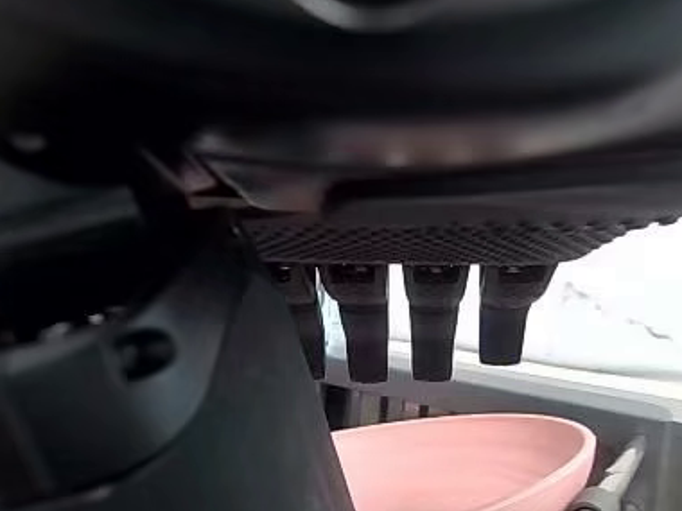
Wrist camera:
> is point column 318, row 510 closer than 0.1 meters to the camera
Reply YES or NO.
YES
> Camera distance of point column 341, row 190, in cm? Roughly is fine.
6 centimeters
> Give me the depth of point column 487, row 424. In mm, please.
271 millimeters
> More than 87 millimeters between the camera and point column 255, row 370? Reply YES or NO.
NO
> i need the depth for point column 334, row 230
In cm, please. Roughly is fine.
8 centimeters
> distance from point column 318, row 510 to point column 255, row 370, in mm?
22 millimeters
